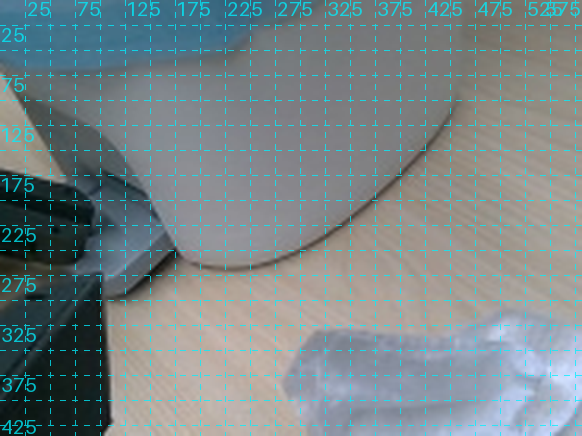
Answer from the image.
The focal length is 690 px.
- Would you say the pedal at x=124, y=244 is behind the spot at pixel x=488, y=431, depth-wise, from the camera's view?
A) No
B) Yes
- B)
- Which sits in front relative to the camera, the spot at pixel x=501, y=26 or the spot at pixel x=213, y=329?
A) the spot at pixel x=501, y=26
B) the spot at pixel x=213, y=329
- B)
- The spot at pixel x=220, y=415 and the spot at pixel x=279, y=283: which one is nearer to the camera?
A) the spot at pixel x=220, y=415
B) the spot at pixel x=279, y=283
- A)
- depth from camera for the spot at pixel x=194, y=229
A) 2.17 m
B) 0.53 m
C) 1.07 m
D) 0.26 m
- D)
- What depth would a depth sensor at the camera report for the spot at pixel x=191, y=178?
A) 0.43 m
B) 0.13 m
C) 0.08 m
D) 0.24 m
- D)
